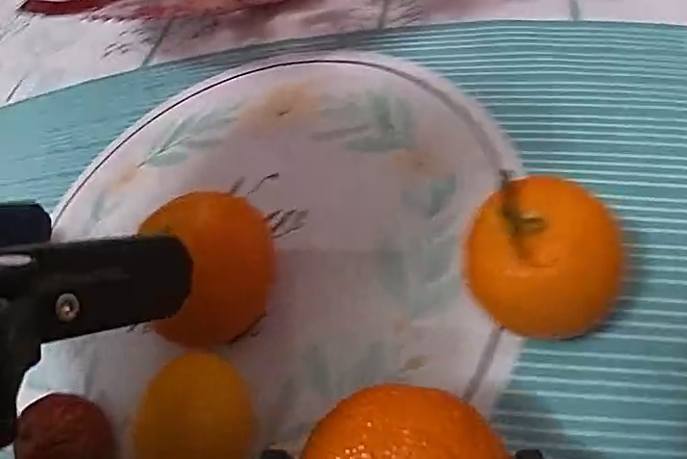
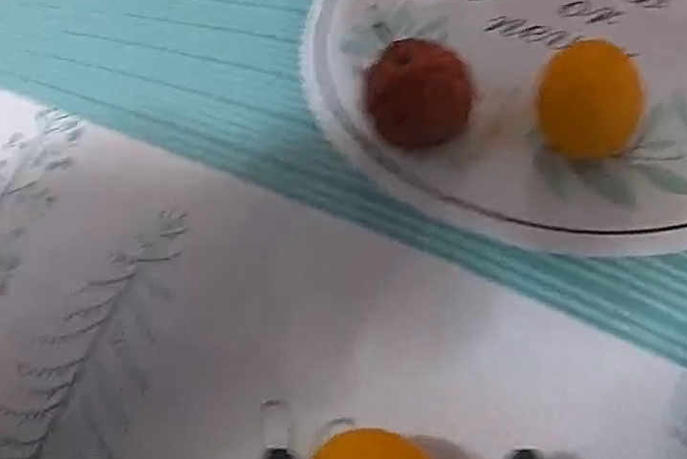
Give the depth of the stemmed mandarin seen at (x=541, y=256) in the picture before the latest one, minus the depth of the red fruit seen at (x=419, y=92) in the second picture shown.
-31 mm
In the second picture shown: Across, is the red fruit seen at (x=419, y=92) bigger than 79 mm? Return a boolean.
False
